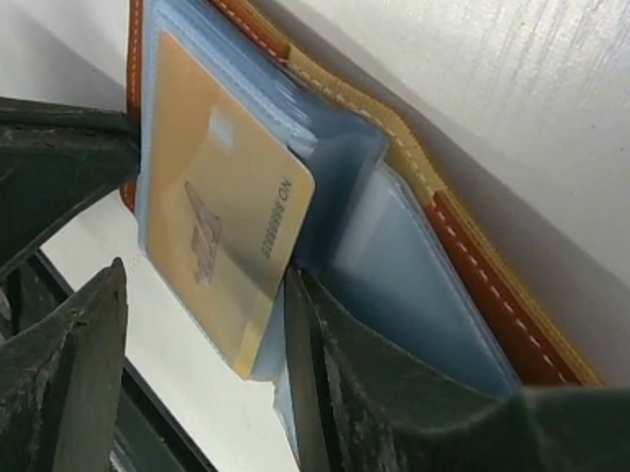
### Which side of the wallet at 388,240, left or right from the camera's view, is nearer to the tan-gold credit card at 232,192 for a hand to reach in?
1. left 2. right
1.

### To slide the wallet at 388,240 toward the tan-gold credit card at 232,192, which way should I push it, right or left, from the camera's view?
1. left 2. right
1.

